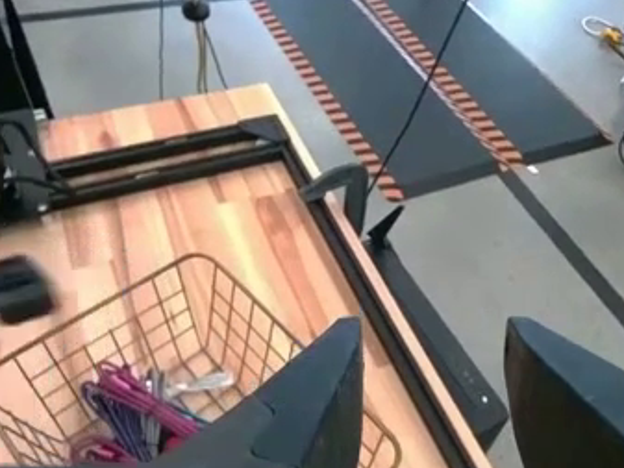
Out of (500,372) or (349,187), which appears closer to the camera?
(349,187)

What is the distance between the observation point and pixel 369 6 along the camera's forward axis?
284.7 cm

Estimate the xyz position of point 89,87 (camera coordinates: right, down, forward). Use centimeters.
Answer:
(-80.2, -53.6, 231.2)

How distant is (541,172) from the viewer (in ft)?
6.97

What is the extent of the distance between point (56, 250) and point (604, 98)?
7.828 feet

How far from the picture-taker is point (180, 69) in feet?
7.93

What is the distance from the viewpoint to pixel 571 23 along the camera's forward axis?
2881 millimetres

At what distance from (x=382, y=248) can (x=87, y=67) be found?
169.6cm

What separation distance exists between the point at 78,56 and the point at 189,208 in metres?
1.91

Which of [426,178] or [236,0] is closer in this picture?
[426,178]

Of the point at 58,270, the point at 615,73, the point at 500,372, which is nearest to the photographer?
the point at 58,270

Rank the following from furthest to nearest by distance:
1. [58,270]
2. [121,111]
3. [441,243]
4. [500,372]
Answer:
[441,243]
[500,372]
[121,111]
[58,270]

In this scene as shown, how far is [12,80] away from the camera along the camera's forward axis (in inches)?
40.81

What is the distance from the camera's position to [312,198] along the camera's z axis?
31.65 inches

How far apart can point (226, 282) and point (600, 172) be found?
185.7 centimetres

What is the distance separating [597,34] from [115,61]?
87.06 inches

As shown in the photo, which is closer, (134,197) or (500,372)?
(134,197)

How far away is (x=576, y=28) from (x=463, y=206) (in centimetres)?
148.8

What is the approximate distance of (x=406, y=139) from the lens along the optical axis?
7.285 feet

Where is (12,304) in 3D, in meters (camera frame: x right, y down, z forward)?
(-0.159, 0.038, 0.343)

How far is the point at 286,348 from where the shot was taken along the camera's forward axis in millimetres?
674

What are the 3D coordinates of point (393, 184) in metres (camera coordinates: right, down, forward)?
(0.286, -0.172, 2.059)

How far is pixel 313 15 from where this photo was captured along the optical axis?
276.7 centimetres
